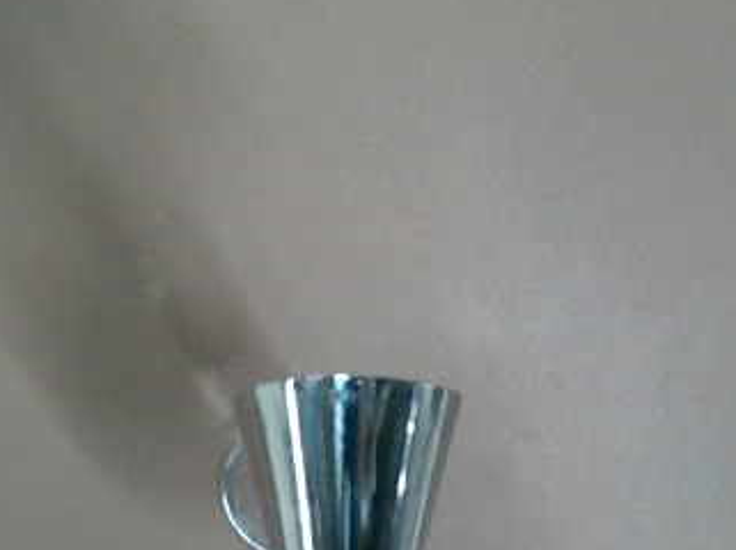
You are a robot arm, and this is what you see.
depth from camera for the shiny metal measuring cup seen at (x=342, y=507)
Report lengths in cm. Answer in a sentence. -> The shiny metal measuring cup seen at (x=342, y=507) is at a depth of 14.1 centimetres.
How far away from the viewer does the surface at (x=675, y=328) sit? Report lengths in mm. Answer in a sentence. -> Relative to the camera, the surface at (x=675, y=328) sits at a depth of 340 millimetres.
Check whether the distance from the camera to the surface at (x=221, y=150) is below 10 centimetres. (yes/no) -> no
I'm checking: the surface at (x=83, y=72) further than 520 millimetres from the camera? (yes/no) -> no
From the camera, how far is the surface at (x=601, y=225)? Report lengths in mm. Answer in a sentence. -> Relative to the camera, the surface at (x=601, y=225) sits at a depth of 327 millimetres.
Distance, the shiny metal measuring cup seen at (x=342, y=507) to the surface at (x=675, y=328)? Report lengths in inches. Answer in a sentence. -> The segment joining the shiny metal measuring cup seen at (x=342, y=507) and the surface at (x=675, y=328) has a length of 9.2 inches.
